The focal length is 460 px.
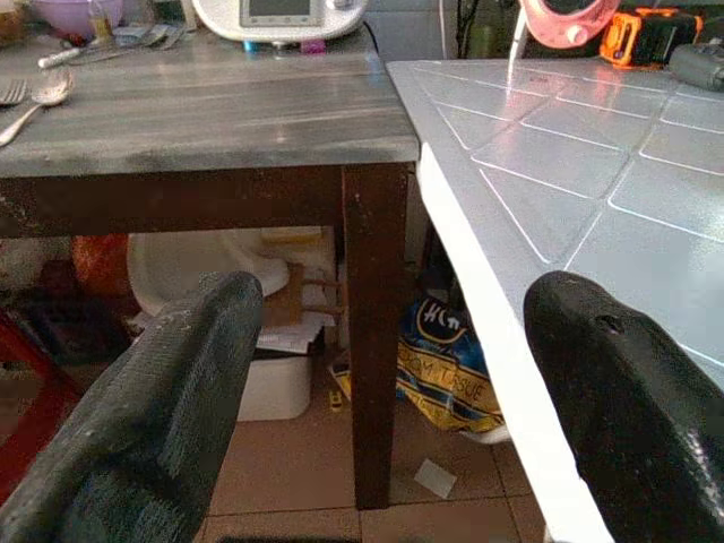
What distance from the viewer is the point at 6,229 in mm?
429

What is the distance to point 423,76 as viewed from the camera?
22.86 inches

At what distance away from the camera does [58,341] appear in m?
1.079

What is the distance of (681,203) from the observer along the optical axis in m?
0.292

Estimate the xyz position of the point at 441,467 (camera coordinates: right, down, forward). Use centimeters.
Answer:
(14.2, 38.2, 89.4)

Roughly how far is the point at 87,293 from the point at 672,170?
3.549 feet

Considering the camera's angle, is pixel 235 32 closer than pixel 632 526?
No

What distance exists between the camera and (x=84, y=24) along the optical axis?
717mm

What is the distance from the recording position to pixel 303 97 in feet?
1.593

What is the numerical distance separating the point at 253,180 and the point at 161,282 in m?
0.582

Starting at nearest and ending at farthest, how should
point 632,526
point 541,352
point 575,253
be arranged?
point 632,526
point 541,352
point 575,253

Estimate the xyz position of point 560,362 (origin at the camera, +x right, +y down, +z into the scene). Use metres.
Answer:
(0.037, 0.017, 0.088)

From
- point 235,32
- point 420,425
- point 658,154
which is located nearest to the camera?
point 658,154

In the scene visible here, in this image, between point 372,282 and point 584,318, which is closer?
point 584,318

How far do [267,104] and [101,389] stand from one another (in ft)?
1.479

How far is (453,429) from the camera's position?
820 mm

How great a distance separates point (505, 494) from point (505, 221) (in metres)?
0.755

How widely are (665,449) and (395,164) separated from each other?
1.179 ft

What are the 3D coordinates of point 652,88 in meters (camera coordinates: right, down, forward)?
(0.325, -0.210, 0.528)

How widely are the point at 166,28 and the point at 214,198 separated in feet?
1.685

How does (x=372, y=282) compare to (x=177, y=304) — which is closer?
(x=177, y=304)

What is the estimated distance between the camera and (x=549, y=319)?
0.093m

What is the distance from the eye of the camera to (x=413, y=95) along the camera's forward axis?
50.7 cm
